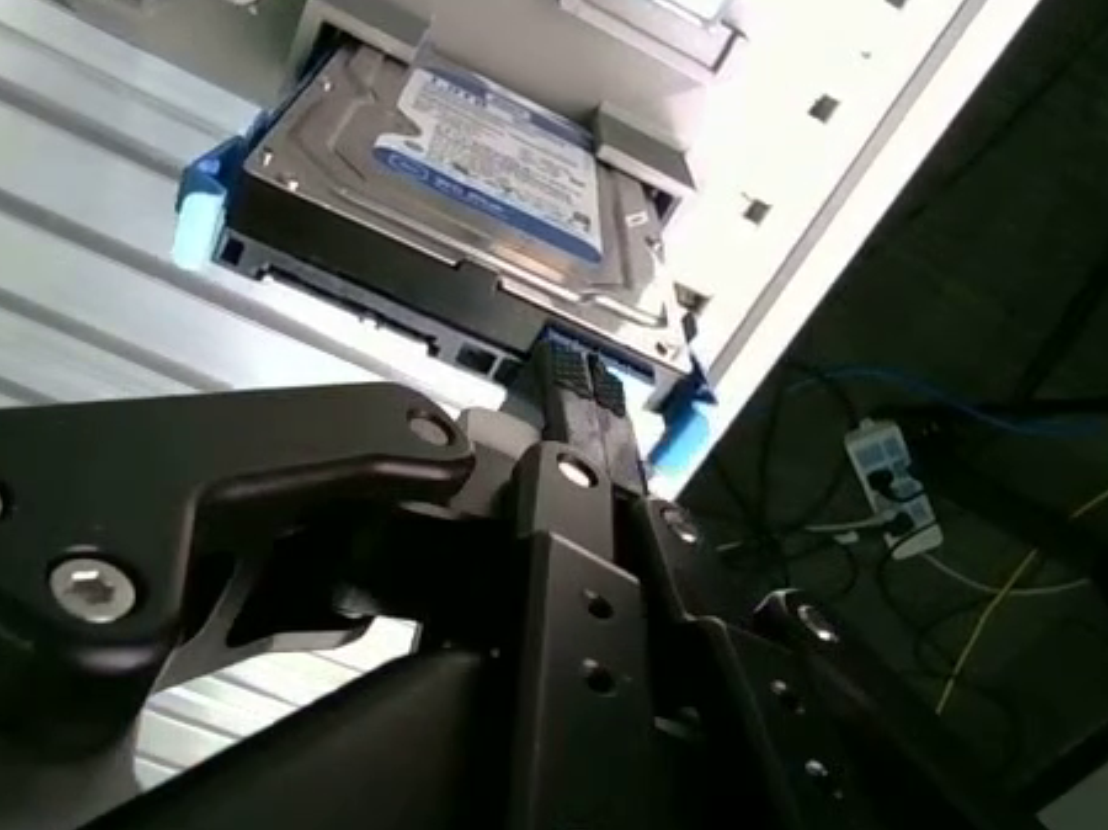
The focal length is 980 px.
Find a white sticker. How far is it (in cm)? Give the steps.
Position in the image: (505, 158)
Edge pixels: (400, 108), (596, 200)
Span in pixels = sqrt((596 - 400)**2 + (200 - 108)**2) = 217 px
Physical span ~ 5.6 cm
Distance = focal length * physical span / span in pixels = 980 * 5.6 / 217 = 25.3 cm
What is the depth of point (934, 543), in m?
1.40
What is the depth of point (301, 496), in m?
0.10
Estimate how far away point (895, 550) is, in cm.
142.2
